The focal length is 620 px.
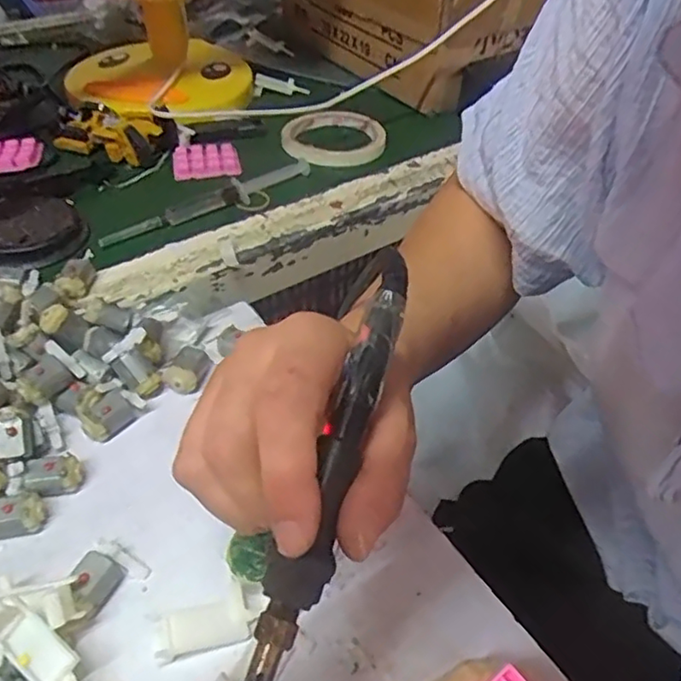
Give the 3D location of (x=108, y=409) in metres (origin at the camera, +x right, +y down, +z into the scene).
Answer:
(-0.133, 0.040, 0.354)

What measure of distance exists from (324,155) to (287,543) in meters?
0.45

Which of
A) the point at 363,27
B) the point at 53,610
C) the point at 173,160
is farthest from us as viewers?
the point at 363,27

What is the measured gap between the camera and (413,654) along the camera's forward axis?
0.28m

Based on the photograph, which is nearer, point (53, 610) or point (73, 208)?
point (53, 610)

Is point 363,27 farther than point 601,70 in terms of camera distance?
Yes

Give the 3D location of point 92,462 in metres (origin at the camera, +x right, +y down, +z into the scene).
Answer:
(-0.140, 0.069, 0.347)

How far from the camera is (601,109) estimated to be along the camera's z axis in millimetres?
268

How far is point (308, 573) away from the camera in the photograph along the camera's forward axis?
19.2cm

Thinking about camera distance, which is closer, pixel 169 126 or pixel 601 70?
pixel 601 70

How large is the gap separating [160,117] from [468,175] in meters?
0.32

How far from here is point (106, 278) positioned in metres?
0.43

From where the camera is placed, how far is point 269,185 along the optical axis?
0.54 metres

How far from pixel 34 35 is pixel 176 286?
1.826 ft

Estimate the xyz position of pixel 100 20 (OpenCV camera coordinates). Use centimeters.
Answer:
(-32.3, -43.0, 83.9)

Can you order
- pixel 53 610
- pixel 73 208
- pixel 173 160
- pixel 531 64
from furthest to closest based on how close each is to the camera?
1. pixel 173 160
2. pixel 73 208
3. pixel 531 64
4. pixel 53 610

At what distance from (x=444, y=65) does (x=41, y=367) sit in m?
0.48

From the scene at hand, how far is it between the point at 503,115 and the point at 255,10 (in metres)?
0.54

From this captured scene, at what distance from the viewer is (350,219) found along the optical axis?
0.50 metres

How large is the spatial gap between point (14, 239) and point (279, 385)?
36.5 centimetres

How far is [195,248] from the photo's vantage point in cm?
46.4

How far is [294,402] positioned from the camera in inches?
7.52

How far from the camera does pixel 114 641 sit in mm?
279
